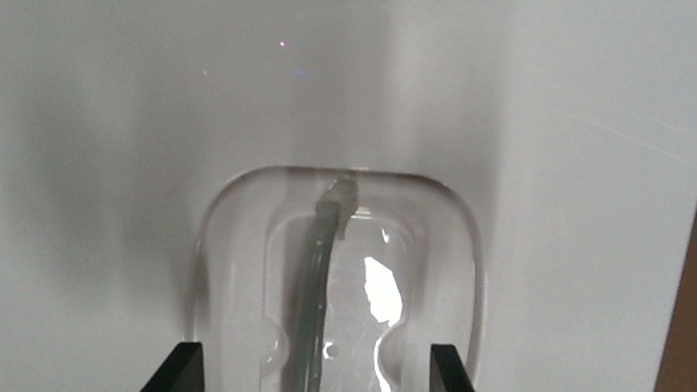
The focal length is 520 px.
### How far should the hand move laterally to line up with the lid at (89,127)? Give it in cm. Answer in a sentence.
I need to move sideways to line up with the lid at (89,127), and the move is 7.7 centimetres left.

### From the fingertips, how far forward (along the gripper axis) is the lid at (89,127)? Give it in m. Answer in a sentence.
The along-axis distance from the fingertips to the lid at (89,127) works out to 0.017 metres.

